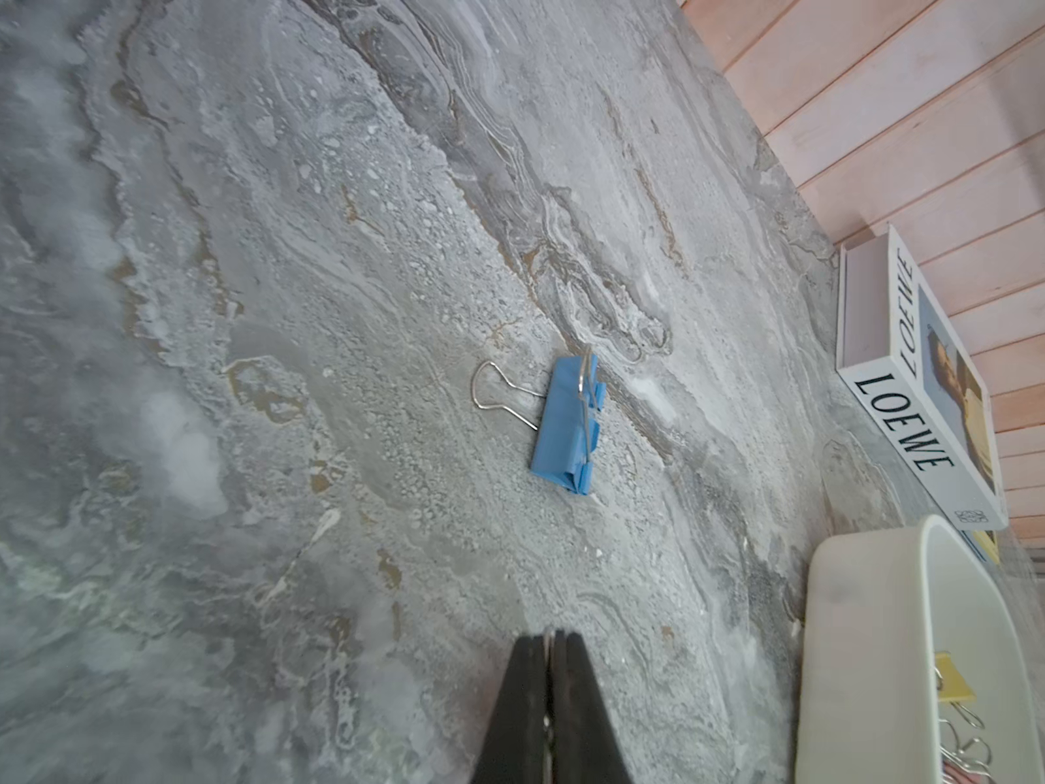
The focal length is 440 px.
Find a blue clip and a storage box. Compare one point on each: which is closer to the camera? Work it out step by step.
Blue clip: pixel (565, 447), depth ≈ 16.9 cm
Storage box: pixel (905, 366), depth ≈ 36.0 cm
Comparison: 16.9 < 36.0
Answer: blue clip
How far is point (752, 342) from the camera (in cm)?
30.5
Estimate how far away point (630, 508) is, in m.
0.204
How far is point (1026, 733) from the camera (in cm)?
26.3
